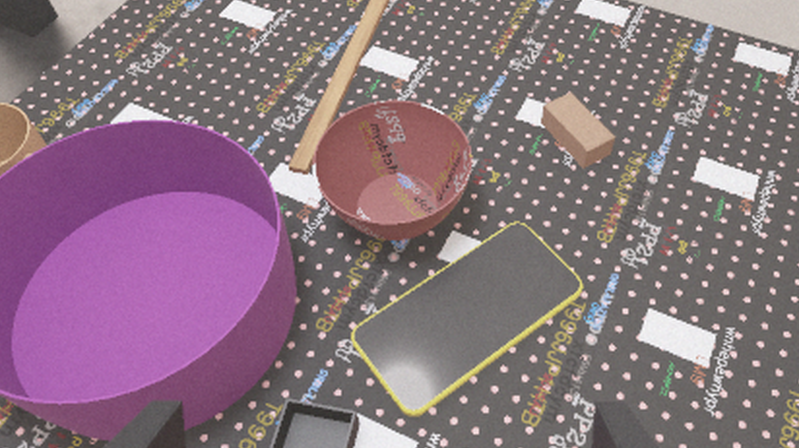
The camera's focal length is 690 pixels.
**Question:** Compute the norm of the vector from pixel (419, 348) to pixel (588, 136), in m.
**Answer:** 0.219 m

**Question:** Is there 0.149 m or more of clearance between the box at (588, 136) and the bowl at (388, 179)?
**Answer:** no

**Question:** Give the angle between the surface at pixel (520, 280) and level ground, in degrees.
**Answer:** 0°

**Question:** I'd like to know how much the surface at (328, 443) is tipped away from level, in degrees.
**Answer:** 0°

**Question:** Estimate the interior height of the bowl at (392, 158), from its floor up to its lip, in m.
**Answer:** 0.057 m

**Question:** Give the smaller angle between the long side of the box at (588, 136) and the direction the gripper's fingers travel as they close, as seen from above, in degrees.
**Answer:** 58°

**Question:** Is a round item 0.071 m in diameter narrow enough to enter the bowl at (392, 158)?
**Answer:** yes

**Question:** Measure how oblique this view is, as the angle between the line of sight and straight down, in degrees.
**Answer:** 34°

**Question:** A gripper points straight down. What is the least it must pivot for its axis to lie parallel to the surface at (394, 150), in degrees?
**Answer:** 29°

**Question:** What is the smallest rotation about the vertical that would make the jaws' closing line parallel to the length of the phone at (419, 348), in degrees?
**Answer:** 37°

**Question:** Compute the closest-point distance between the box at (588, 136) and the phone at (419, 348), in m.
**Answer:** 0.078 m

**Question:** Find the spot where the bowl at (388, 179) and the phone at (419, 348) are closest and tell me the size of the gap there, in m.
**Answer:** 0.029 m

